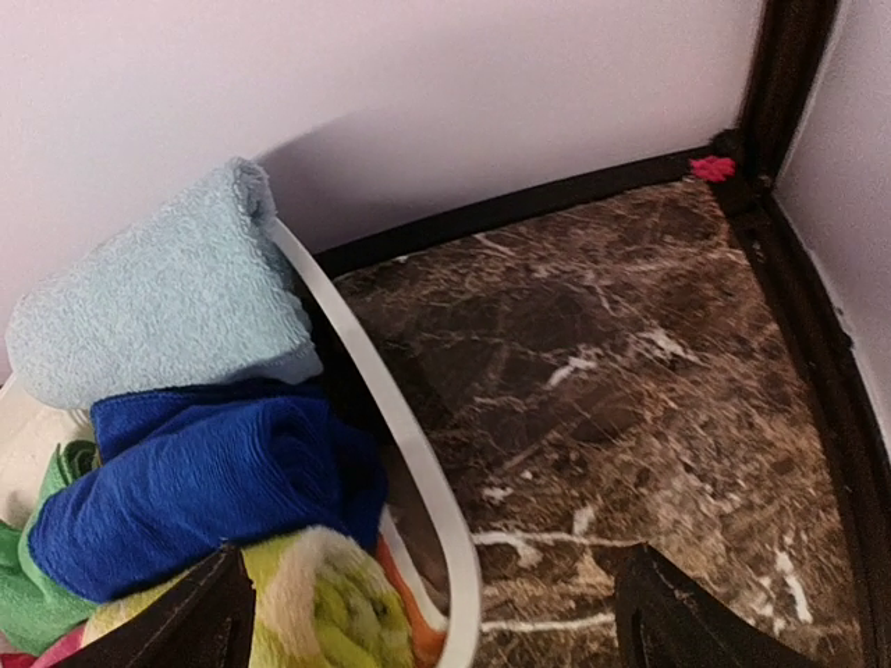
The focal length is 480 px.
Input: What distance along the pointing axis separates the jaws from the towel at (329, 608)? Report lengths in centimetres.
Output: 0.5 centimeters
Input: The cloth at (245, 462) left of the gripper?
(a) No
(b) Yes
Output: b
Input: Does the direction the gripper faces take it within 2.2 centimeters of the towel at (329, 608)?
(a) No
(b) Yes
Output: a
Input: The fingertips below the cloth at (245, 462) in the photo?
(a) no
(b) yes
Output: b
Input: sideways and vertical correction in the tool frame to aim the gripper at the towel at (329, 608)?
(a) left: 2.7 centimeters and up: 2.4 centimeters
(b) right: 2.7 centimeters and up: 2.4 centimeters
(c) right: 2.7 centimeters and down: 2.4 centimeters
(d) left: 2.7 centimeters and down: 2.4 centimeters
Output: d
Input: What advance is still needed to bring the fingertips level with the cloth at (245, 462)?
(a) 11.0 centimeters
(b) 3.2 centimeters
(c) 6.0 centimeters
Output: b
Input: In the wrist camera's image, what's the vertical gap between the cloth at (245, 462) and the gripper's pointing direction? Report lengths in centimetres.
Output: up: 0.3 centimeters
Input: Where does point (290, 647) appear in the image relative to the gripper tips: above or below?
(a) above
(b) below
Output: b
